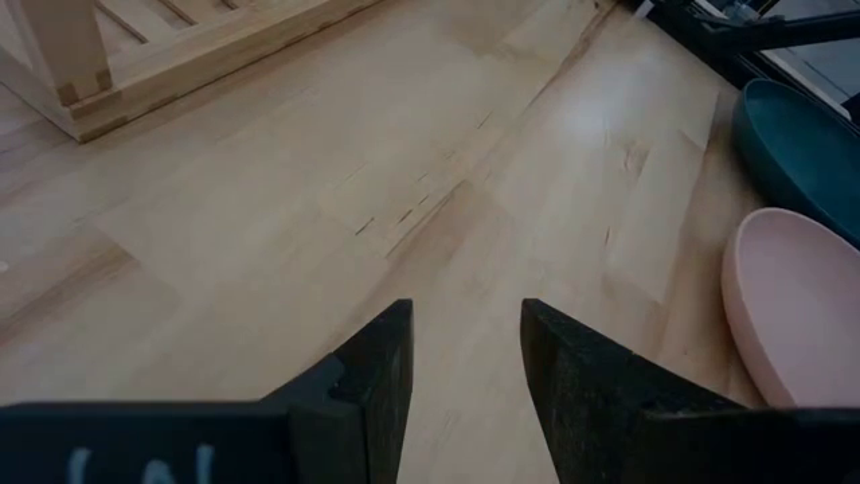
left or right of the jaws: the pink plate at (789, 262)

Pretty sure it's right.

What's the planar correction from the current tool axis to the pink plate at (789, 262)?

Shift 25.5 centimetres right and 6.5 centimetres down.

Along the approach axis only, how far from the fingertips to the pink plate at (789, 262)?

Approximately 20.2 centimetres.

